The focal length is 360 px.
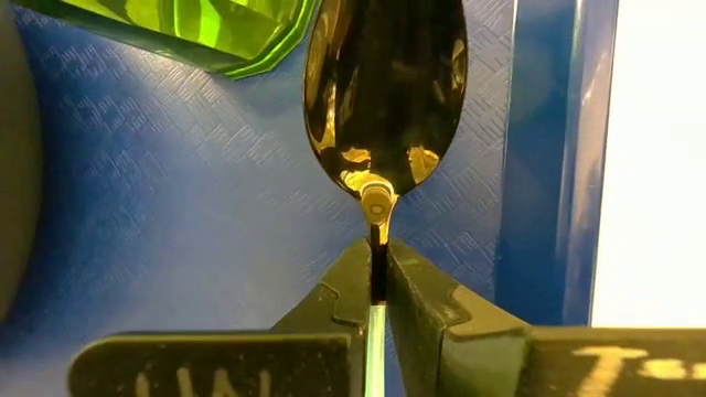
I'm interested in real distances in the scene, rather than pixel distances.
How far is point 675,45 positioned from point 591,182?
4.8cm

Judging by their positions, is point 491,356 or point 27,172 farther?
point 27,172

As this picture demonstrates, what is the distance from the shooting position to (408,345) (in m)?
0.08

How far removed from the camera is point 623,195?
0.359 ft

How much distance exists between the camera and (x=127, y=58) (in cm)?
15.4

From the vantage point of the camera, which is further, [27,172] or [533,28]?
[27,172]

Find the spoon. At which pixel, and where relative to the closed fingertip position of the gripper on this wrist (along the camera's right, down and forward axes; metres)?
(385, 94), offset (-0.002, -0.046, -0.014)

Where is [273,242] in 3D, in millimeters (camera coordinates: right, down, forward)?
(-31, 17, 139)

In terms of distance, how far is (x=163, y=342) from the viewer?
35mm

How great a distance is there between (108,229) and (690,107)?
0.22 meters

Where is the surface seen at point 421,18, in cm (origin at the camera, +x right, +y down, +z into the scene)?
(1.7, -4.5, 9.0)

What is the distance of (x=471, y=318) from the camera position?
62 mm

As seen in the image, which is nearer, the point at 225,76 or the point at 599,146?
the point at 599,146

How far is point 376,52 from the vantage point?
92mm

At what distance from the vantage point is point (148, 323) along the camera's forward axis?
15.4 cm

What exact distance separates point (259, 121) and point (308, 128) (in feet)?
0.15

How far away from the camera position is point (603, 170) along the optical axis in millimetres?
106

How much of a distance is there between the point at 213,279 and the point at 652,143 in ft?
0.53
